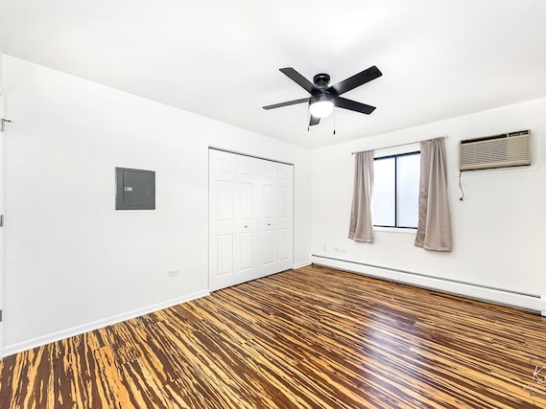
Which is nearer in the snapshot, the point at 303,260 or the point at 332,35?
the point at 332,35

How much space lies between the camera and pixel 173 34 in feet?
6.46

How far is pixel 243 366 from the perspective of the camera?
80.9 inches

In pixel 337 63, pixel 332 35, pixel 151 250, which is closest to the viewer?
pixel 332 35

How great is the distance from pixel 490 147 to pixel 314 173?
3.02 meters

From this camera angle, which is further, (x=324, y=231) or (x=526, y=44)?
(x=324, y=231)

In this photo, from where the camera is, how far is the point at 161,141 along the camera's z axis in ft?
10.7

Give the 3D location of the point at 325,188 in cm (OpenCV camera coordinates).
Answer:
(113, -34, 527)

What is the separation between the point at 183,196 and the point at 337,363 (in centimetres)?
263

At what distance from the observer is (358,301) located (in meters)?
3.37

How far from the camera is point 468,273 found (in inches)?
135

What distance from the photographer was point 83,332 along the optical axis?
262 centimetres

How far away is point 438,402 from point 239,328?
181 cm

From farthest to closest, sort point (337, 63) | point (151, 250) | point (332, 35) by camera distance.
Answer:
point (151, 250) → point (337, 63) → point (332, 35)

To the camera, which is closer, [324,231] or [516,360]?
[516,360]

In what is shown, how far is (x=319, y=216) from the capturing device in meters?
5.39

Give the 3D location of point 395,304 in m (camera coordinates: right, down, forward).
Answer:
(1.63, 1.32, 3.25)

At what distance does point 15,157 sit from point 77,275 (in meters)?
1.20

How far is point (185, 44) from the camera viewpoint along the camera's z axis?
208 cm

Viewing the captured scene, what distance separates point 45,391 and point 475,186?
4.93 meters

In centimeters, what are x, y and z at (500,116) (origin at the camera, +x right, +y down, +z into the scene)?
(301, -116, 319)

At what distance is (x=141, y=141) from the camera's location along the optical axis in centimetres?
308

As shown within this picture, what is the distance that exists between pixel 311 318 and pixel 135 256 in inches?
85.3
